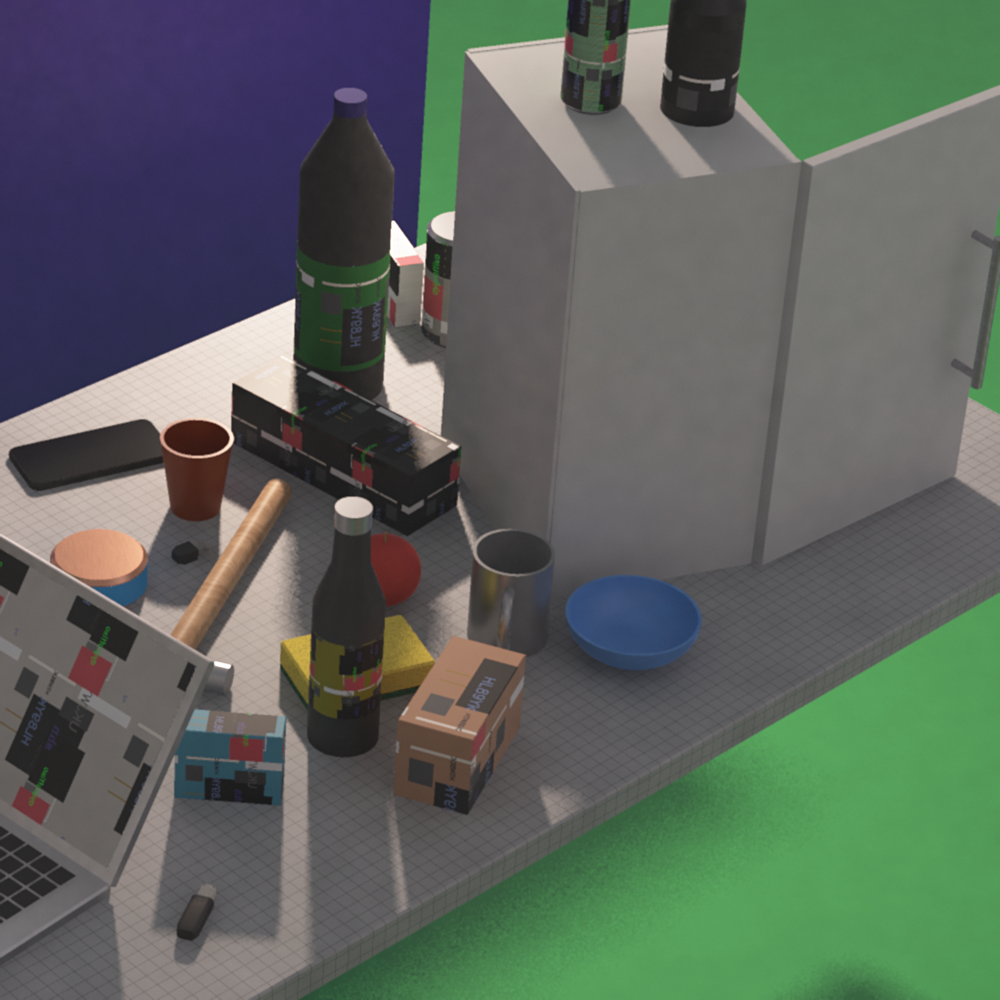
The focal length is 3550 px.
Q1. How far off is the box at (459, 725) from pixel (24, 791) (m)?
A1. ~0.35 meters

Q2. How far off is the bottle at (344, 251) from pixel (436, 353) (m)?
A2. ~0.22 meters

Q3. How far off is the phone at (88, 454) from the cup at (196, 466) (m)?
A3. ~0.15 meters

